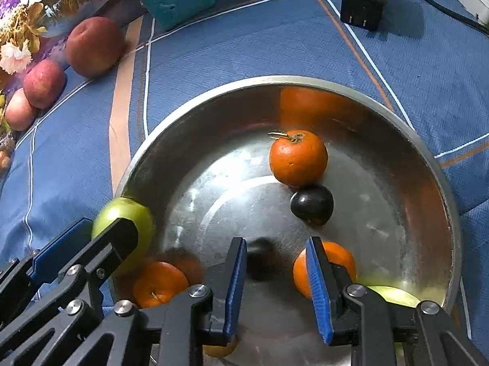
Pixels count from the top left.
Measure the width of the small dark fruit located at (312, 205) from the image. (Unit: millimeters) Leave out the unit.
27
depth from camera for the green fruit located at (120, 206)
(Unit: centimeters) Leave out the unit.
12.9
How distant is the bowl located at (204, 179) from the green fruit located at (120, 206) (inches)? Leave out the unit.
2.7
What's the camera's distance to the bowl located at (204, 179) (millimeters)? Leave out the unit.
182
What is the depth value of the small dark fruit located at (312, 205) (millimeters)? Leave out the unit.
147
